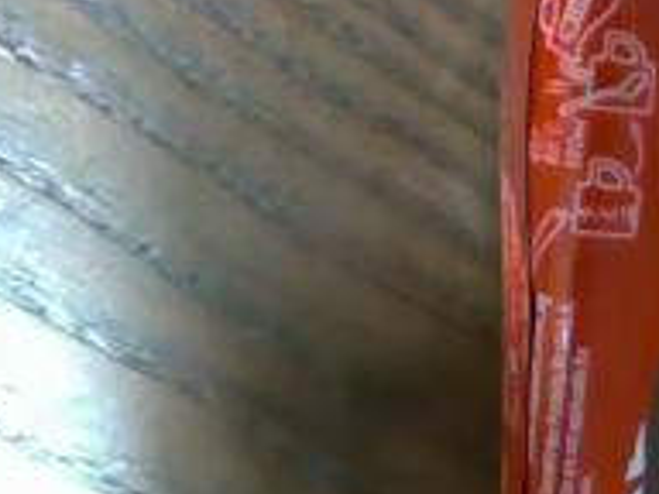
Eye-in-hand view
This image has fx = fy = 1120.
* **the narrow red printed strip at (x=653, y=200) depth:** 0.086 meters
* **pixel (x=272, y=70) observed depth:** 0.096 meters
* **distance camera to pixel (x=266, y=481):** 0.103 meters
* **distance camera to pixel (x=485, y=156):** 0.098 meters
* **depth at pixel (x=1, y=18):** 0.095 meters
